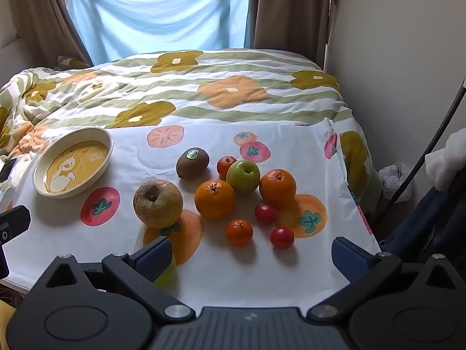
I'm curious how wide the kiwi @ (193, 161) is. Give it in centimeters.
~6.2 centimeters

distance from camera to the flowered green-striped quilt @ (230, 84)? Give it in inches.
~39.9 inches

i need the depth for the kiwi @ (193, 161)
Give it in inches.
~15.9 inches

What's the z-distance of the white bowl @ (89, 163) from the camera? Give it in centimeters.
~42.7 centimeters

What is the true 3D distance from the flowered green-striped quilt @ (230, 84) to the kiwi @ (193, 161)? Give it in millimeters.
~719 millimeters

